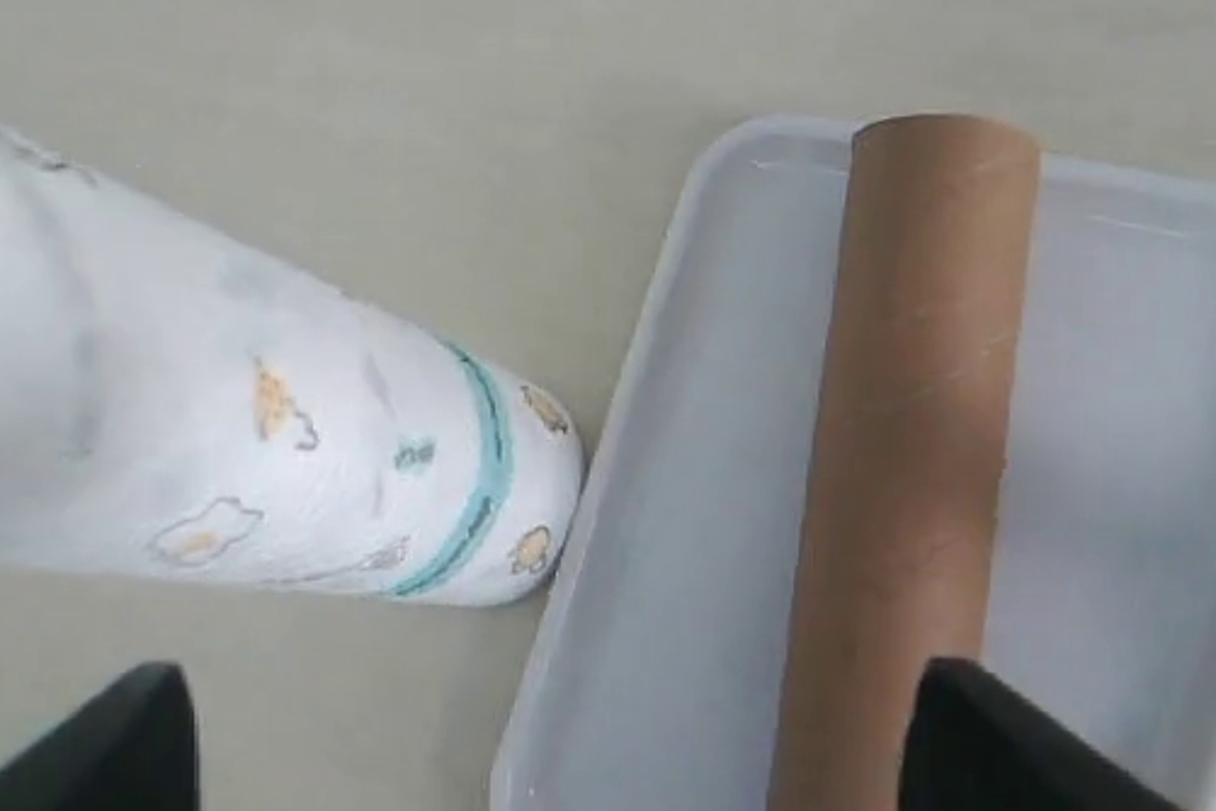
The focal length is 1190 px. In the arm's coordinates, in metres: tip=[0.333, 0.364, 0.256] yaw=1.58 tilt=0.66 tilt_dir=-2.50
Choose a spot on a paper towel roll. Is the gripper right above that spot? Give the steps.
Paper towel roll: pixel (47, 375)
Going straight down, the gripper lands at: (904, 672)
Error right in the picture ≈ -0.106 m
Error up in the picture ≈ 0.051 m
Picture right, in the arm's axes = (cos(yaw), sin(yaw)) = (cos(1.58), sin(1.58)) = (-0.009, 1.000)
Picture up, in the arm's axes = (-sin(yaw), cos(yaw)) = (-1.000, -0.009)
Move = error right · picture right + error up · picture up = -0.106 · (-0.009, 1.000) + 0.051 · (-1.000, -0.009) = (-0.050, -0.106) m
Target = tip + move = (0.333, 0.364) + (-0.050, -0.106) = (0.283, 0.258) m
Distance to move = √((-0.050)² + (-0.106)²) = 0.117 m
Lined up (within 0.02 m)? 0.117 ≥ 0.02, so no
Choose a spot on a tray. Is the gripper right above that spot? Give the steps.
Tray: pixel (1175, 406)
Going straight down, the gripper lands at: (904, 672)
Error right in the picture ≈ 0.075 m
Error up in the picture ≈ 0.075 m
Picture right, in the arm's axes = (cos(yaw), sin(yaw)) = (cos(1.58), sin(1.58)) = (-0.009, 1.000)
Picture up, in the arm's axes = (-sin(yaw), cos(yaw)) = (-1.000, -0.009)
Move = error right · picture right + error up · picture up = 0.075 · (-0.009, 1.000) + 0.075 · (-1.000, -0.009) = (-0.076, 0.074) m
Target = tip + move = (0.333, 0.364) + (-0.076, 0.074) = (0.257, 0.438) m
Distance to move = √((-0.076)² + 0.074²) = 0.106 m
Lined up (within 0.02 m)? 0.106 ≥ 0.02, so no
